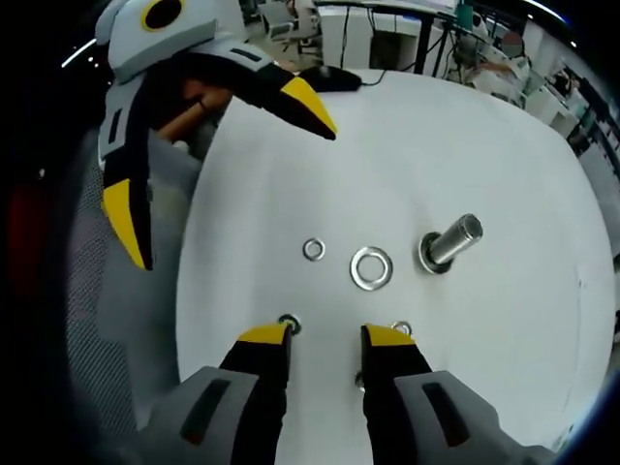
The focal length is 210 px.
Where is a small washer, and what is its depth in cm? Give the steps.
Position in the image: (364, 252)
Edges: (371, 246), (371, 290)
Size in pixels = 290 − 246 = 44 px
Real size ≈ 3.6 cm
Distance = focal length × real size / size in pixels = 210 × 3.6 / 44 = 17.2 cm
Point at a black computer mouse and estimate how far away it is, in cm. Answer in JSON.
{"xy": [324, 77], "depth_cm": 25.1}
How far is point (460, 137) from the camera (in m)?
0.217
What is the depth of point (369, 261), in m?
0.164
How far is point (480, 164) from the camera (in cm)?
19.7
